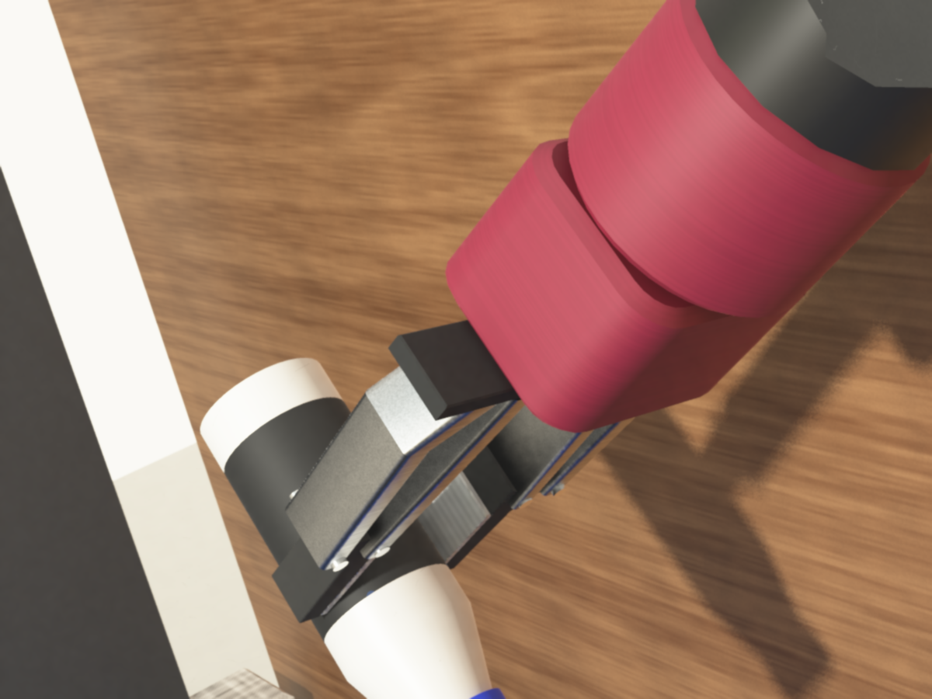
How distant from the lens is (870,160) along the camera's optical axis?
379 mm

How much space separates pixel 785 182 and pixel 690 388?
8.7 centimetres

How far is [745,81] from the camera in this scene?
376 mm

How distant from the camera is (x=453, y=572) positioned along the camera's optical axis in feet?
2.908

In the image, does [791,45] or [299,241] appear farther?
[299,241]

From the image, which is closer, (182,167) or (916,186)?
(916,186)

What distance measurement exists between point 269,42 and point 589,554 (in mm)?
274

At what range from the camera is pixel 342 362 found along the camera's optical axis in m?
0.898

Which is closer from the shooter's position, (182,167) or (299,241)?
(299,241)

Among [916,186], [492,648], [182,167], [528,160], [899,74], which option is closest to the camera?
[899,74]

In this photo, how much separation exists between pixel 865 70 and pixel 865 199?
0.039m

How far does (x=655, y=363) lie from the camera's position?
1.377 ft

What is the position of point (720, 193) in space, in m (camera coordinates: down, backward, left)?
(-0.033, -0.387, -0.054)

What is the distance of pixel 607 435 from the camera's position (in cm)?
51.9

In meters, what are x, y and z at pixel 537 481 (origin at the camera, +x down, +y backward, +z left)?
(0.038, -0.516, -0.020)

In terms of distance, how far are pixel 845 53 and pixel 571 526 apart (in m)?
0.435

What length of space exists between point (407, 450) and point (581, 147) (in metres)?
0.084

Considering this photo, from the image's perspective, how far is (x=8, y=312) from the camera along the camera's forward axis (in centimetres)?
102.6

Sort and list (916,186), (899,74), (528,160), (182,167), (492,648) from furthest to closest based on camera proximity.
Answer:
(182,167) > (492,648) > (916,186) > (528,160) > (899,74)

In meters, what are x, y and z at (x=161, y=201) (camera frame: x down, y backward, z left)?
(-0.082, -1.012, 0.169)

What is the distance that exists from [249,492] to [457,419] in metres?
0.120

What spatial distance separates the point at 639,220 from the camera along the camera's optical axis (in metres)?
0.399

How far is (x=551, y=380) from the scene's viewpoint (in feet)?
1.389
